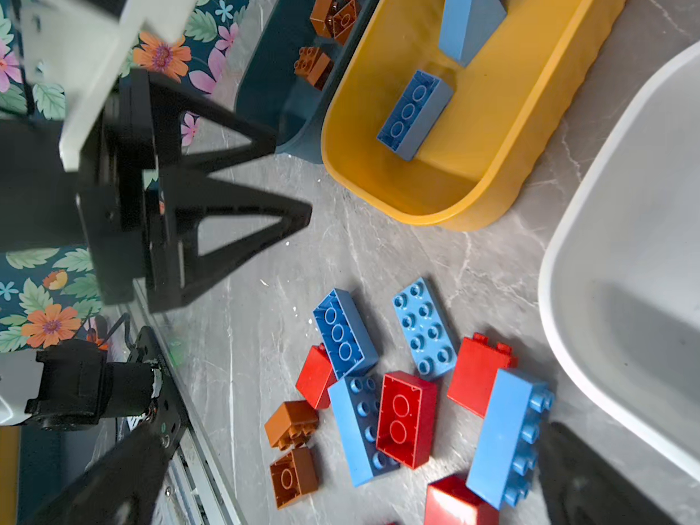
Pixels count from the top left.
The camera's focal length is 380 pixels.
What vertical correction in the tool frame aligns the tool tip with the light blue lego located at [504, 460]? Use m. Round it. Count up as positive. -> -0.11
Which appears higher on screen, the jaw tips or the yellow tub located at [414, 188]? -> the yellow tub located at [414, 188]
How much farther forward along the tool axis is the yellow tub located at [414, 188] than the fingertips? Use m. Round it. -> 0.23
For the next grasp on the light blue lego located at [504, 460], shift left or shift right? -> right
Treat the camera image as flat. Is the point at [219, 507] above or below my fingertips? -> below
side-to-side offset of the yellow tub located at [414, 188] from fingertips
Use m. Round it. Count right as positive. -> 0.06
